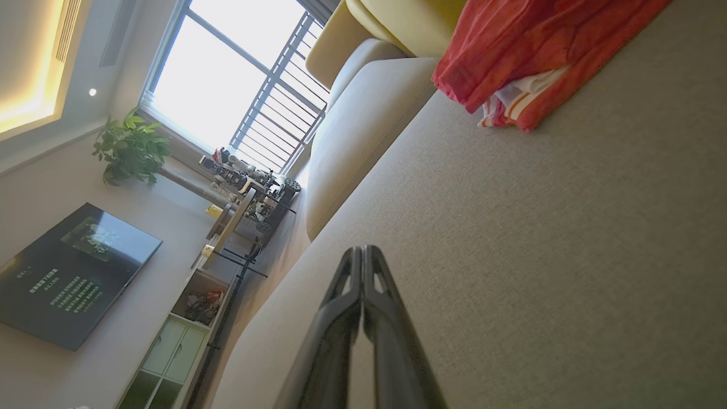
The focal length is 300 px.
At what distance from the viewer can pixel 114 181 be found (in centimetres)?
315.5

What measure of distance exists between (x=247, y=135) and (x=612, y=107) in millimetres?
4568

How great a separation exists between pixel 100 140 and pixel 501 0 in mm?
4152

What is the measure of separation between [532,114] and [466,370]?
18.2 centimetres

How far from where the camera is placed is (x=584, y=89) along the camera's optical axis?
0.696ft

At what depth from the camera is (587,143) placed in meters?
0.19

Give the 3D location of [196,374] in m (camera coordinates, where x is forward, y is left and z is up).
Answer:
(2.015, 1.199, -1.214)

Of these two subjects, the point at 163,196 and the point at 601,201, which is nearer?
the point at 601,201

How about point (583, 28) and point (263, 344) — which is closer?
point (583, 28)

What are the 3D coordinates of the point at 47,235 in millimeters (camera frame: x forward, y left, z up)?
(2241, 2518, -236)

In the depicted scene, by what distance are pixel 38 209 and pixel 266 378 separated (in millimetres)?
3375

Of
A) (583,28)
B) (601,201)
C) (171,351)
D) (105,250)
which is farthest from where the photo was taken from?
(105,250)

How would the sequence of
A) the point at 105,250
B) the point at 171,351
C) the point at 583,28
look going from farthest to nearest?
the point at 105,250 > the point at 171,351 > the point at 583,28

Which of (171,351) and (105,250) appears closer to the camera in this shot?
(171,351)

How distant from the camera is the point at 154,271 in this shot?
2.72 metres

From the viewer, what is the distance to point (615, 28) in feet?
0.68

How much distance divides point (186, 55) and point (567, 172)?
4696mm

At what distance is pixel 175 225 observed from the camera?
3262 mm

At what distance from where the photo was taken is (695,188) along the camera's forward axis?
0.14 m

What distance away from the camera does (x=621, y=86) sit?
0.625 ft

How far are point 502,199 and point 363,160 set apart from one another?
21.05 inches

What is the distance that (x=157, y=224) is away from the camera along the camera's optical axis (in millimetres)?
3108

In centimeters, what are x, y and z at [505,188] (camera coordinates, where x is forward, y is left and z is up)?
(22.1, -10.3, 1.1)
